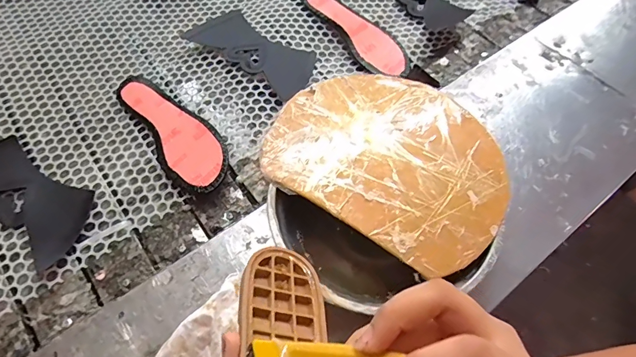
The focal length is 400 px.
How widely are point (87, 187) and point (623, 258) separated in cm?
176.3

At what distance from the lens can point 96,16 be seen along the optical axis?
64.2cm

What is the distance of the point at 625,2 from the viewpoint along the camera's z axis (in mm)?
642

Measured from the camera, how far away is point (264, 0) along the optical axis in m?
0.664

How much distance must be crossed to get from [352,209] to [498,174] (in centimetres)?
15.0

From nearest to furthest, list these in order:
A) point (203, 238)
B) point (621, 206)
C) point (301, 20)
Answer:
point (203, 238), point (301, 20), point (621, 206)

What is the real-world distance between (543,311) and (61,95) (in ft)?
4.047

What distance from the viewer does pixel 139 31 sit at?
630 millimetres

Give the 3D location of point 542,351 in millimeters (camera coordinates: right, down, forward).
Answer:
(624, 480, 1097)

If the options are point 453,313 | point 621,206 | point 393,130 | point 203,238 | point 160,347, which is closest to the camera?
point 453,313

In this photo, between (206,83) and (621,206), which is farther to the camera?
(621,206)

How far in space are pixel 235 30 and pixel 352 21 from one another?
18.1 cm

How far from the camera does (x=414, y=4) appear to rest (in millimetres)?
659

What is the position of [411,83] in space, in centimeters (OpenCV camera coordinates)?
(10.7, -10.9, 45.4)

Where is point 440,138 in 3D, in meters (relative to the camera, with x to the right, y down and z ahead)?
(0.128, -0.042, 0.414)

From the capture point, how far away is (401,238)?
358 millimetres

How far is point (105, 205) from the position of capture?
18.70 inches

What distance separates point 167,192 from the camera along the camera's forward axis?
482 mm

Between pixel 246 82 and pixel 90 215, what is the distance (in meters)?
0.258

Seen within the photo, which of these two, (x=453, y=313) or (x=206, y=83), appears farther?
(x=206, y=83)

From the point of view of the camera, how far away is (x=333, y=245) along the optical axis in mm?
427

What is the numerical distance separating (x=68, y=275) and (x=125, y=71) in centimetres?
30.7

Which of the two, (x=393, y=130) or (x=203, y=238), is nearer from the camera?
(x=393, y=130)
